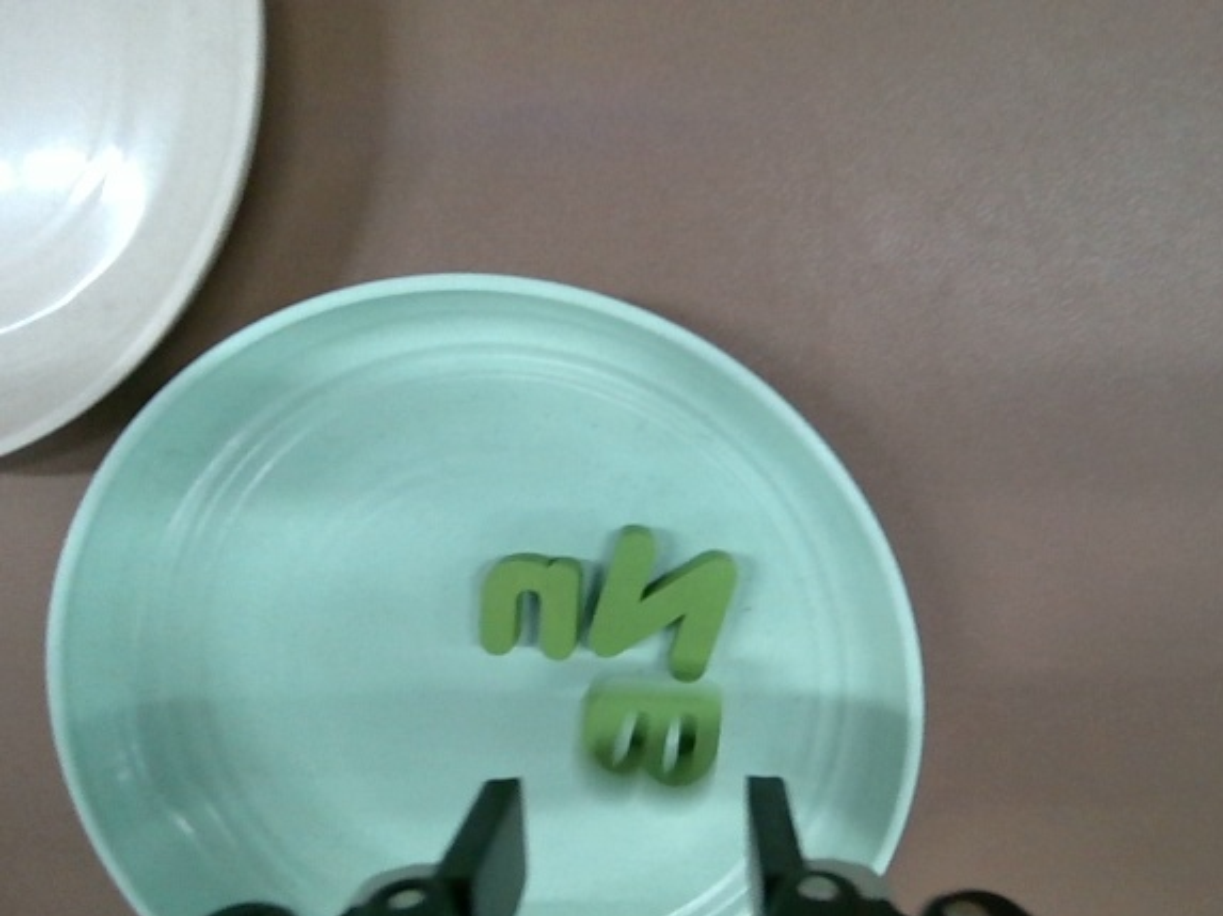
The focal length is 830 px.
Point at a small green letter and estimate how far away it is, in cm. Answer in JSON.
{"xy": [656, 727], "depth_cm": 20.5}
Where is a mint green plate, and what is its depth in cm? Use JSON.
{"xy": [287, 714], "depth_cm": 21.4}
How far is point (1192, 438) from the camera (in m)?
0.200
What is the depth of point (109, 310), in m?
0.189
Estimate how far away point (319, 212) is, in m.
0.193
